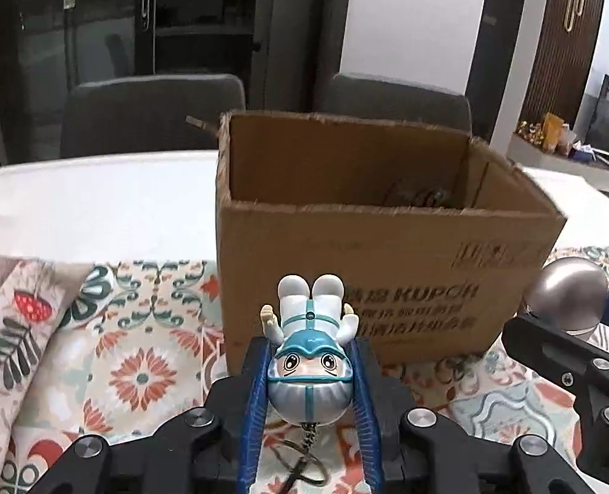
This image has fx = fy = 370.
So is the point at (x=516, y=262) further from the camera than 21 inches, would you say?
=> no
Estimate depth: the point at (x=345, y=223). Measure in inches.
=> Looks like 7.2 inches.
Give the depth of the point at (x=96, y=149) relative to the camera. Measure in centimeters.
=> The depth is 59.3 centimeters.
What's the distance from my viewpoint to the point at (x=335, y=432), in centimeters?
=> 23.3 centimeters from the camera.
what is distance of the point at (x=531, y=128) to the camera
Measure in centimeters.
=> The camera is 226.3 centimeters from the point at (x=531, y=128).
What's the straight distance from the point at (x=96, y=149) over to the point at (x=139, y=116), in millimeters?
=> approx 101 millimeters
